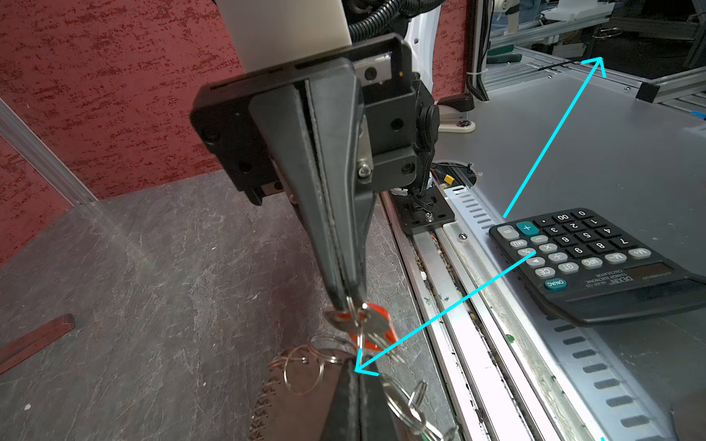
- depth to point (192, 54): 553 millimetres.
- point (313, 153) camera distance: 95 millimetres.
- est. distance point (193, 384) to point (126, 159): 633 millimetres.
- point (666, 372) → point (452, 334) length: 154 millimetres.
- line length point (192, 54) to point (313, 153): 632 millimetres.
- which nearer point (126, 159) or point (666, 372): Point (666, 372).
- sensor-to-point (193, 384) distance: 268 millimetres.
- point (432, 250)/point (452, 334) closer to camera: Point (452, 334).
